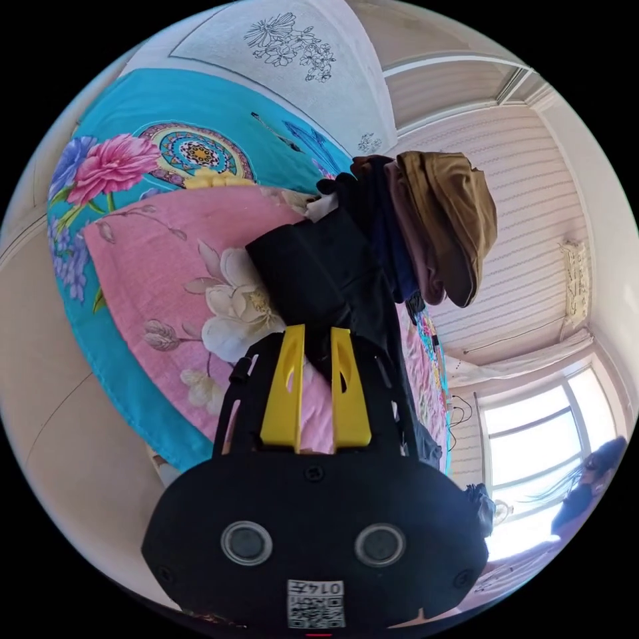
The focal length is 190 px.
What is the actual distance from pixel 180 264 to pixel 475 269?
35.5 centimetres

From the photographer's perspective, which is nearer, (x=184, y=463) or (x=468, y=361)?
(x=184, y=463)

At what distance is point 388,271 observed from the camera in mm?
308

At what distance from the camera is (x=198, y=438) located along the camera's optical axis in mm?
132

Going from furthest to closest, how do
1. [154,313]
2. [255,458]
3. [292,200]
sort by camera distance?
[292,200]
[154,313]
[255,458]

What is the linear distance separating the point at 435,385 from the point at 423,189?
3.618 feet

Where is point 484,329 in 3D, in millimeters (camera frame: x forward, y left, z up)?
(1876, -2078, -52)

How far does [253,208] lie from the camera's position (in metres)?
0.21

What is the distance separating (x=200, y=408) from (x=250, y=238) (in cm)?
18.0

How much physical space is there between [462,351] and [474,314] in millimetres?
569

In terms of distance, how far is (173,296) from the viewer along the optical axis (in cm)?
12.2

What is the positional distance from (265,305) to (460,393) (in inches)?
109.18

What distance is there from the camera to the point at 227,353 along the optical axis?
14.8 cm

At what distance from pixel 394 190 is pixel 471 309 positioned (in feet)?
7.68

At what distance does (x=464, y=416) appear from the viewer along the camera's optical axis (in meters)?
1.74

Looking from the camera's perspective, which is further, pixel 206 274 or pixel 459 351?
pixel 459 351

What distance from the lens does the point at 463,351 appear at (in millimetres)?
2132

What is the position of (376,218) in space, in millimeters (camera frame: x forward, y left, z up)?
(260, -84, 168)

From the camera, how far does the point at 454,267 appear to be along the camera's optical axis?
0.771ft

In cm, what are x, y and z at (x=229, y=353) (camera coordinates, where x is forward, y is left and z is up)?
(14.9, 8.1, -2.4)

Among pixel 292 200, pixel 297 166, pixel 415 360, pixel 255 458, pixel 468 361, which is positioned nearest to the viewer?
pixel 255 458

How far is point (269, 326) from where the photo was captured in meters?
0.19

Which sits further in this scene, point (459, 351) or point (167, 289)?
point (459, 351)
